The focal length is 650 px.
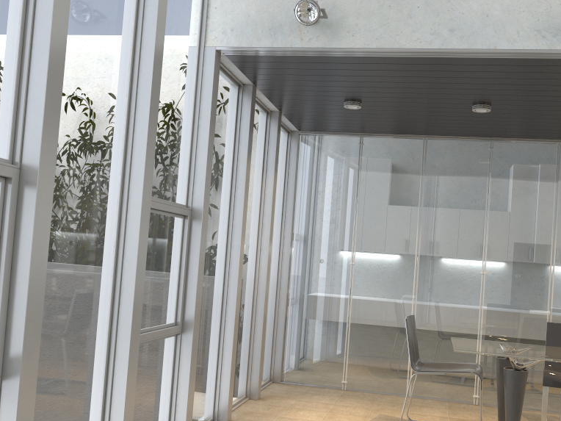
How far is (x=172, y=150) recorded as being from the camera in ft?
13.4

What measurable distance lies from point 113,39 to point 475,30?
7.12 ft

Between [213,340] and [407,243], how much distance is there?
259 centimetres

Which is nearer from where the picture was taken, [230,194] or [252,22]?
[252,22]

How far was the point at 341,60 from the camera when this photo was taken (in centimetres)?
445

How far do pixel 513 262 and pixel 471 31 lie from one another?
314cm

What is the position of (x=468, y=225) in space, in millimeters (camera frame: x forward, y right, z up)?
(6564, 1918, -157)

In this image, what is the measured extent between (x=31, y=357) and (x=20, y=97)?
1011 mm

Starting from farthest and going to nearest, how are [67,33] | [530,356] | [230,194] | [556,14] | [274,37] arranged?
1. [230,194]
2. [530,356]
3. [274,37]
4. [556,14]
5. [67,33]

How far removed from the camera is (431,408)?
6.12 m

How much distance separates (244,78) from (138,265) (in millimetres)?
2190

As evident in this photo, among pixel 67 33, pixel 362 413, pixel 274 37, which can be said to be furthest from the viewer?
pixel 362 413

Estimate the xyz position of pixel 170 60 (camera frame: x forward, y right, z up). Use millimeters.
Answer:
(3984, -659, 900)

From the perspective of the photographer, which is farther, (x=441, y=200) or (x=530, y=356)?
(x=441, y=200)

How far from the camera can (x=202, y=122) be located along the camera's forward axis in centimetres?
438

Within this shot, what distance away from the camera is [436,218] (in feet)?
21.9

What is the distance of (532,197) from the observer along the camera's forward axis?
647cm

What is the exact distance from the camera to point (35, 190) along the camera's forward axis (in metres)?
2.55

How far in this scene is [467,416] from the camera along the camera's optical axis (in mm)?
5873

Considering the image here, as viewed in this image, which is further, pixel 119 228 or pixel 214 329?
pixel 214 329

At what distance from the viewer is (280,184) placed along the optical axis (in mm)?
6862

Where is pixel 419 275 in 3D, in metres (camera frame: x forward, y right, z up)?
(6.67, 1.44, -0.68)

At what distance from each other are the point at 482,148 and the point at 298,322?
8.61ft
